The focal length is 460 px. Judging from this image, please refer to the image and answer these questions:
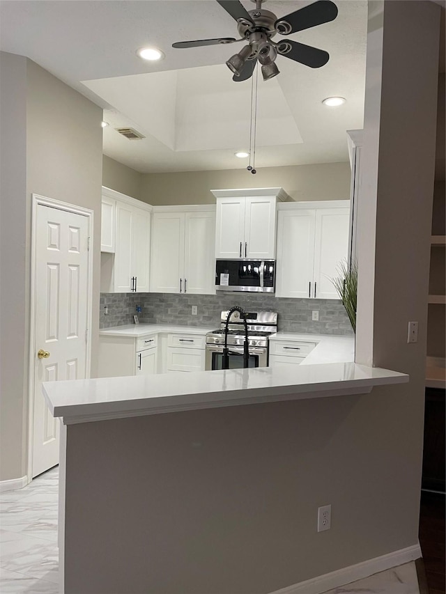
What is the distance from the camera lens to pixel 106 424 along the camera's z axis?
1.65 meters

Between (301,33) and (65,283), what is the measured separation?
2.40m

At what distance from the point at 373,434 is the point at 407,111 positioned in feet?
5.37

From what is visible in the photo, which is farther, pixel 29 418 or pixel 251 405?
pixel 29 418

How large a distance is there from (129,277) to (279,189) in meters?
2.02

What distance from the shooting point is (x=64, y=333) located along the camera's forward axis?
3609 millimetres

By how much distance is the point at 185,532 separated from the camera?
182cm

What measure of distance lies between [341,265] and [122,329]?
104 inches

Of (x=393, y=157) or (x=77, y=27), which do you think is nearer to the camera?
(x=393, y=157)

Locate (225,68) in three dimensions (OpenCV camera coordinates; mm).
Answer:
(25, -2385, 4770)

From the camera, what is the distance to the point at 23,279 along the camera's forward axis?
3148 millimetres

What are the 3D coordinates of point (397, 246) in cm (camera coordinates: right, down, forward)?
(88, -26, 229)

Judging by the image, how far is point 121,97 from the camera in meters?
4.02

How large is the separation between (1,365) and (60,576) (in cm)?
186

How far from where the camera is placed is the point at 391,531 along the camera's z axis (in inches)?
92.9

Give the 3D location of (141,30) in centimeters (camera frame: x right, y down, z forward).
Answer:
(-49, -160, 274)

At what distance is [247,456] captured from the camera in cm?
195

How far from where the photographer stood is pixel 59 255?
350 centimetres

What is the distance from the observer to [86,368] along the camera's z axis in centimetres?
390

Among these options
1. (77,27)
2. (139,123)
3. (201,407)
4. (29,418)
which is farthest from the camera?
(139,123)

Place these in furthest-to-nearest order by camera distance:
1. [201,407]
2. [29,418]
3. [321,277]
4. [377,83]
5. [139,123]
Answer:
[321,277]
[139,123]
[29,418]
[377,83]
[201,407]

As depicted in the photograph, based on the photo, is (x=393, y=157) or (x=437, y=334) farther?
(x=437, y=334)

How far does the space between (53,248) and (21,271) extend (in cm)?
36
